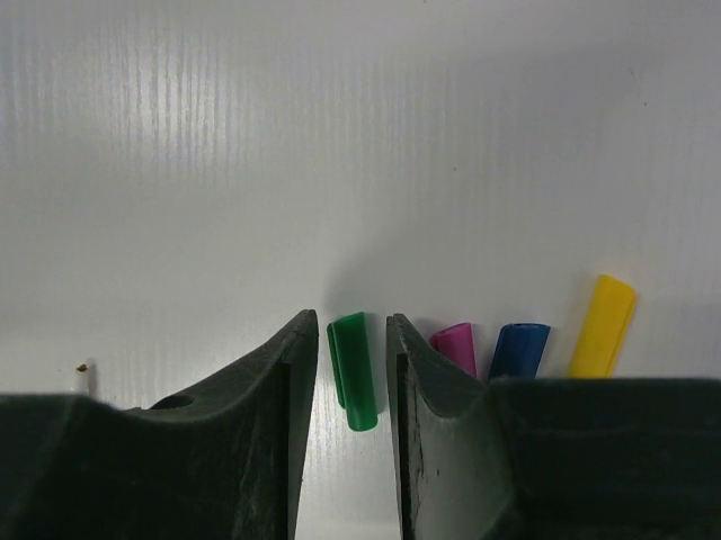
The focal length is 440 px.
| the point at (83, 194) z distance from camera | 7 inches |
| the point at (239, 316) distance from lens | 7 inches |
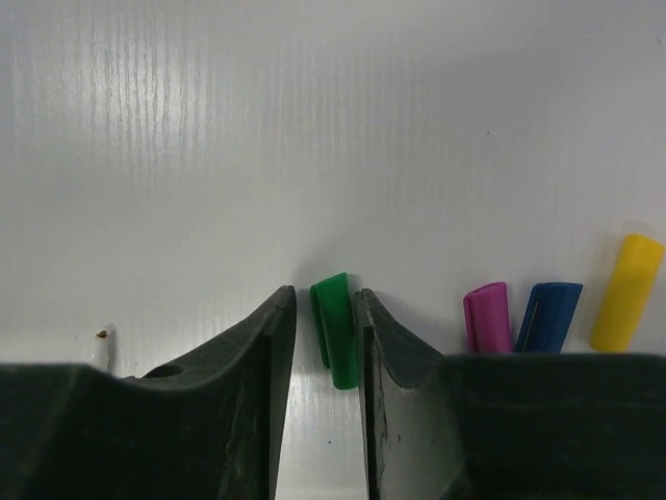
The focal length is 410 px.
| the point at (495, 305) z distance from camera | 6 inches |
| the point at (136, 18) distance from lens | 6 inches |
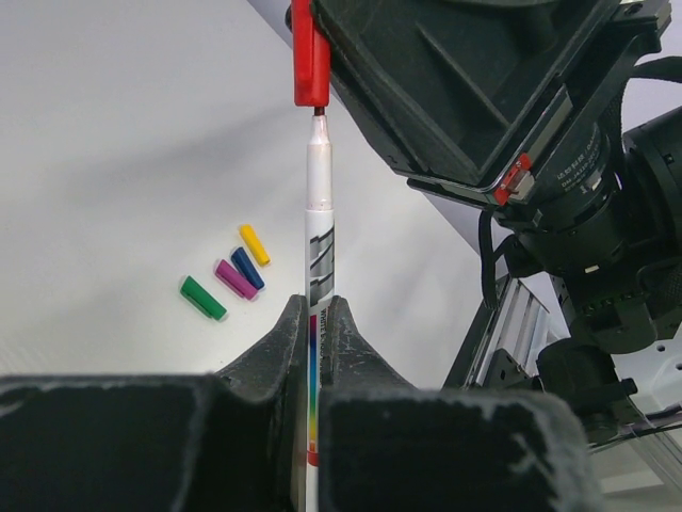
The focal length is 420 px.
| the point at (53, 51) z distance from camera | 15 inches |
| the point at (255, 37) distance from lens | 24 inches |
